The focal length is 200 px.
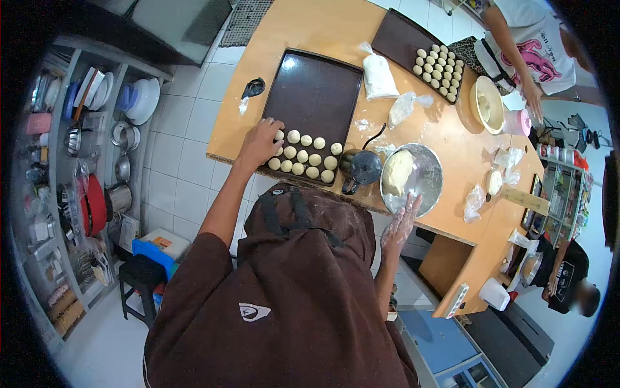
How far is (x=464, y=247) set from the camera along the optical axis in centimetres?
107.8

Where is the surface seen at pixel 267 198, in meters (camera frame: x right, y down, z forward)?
(-0.112, -0.007, 0.462)

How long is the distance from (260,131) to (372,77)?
35.6 cm

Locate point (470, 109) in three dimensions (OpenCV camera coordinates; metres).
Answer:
(0.626, -0.366, 0.548)

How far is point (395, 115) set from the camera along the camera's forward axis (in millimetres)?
492

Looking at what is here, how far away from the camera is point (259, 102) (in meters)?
0.495

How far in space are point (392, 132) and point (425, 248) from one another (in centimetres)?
111.3

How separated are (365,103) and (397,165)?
0.683ft

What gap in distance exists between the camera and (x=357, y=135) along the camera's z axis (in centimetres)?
54.8

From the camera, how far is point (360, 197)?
600 millimetres

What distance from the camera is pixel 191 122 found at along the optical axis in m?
1.122

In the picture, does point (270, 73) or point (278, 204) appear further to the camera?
point (270, 73)

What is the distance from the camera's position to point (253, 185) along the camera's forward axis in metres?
1.283

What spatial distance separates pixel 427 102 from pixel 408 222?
0.425 meters

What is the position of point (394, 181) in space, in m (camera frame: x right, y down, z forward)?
(0.212, -0.053, 0.493)

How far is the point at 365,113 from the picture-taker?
53.3 cm

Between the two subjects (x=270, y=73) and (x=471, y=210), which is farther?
(x=471, y=210)

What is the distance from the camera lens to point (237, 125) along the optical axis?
50.8 cm

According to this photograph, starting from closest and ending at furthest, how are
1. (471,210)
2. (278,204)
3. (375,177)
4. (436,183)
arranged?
(278,204) < (375,177) < (436,183) < (471,210)

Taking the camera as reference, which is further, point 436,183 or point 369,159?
point 436,183

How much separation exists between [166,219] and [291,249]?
4.800ft

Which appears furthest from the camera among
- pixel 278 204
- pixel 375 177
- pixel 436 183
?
pixel 436 183

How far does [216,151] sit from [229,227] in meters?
0.278
